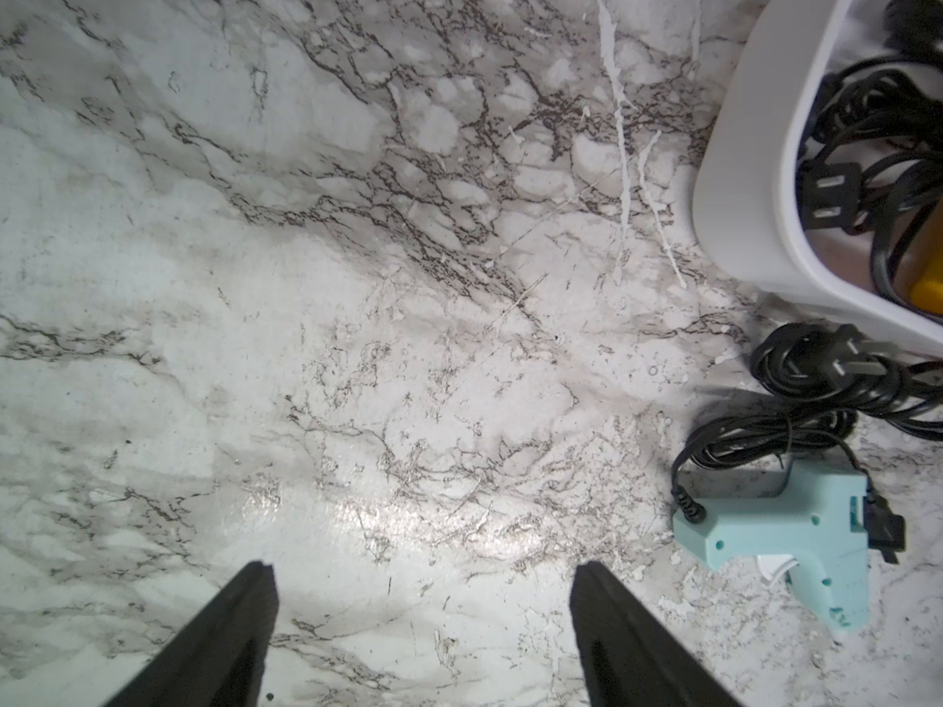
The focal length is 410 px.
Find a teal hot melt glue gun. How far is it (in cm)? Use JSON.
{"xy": [801, 527], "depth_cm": 22.0}
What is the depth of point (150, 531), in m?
0.209
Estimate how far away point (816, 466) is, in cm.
23.4
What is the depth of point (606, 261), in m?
0.216
